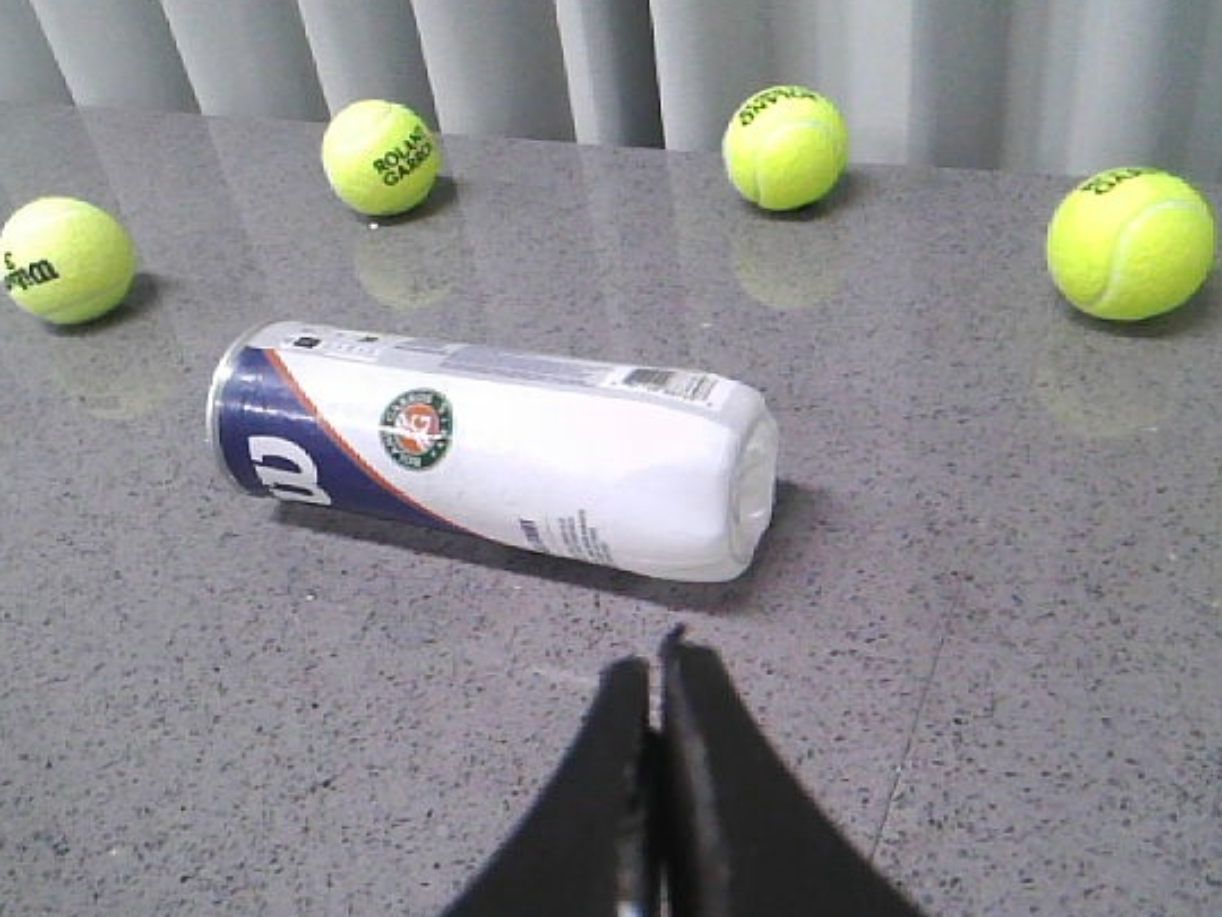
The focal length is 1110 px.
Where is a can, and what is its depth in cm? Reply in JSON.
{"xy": [627, 467], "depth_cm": 36.0}
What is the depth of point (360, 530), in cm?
44.8
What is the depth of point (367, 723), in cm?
36.8
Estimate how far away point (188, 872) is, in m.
0.330
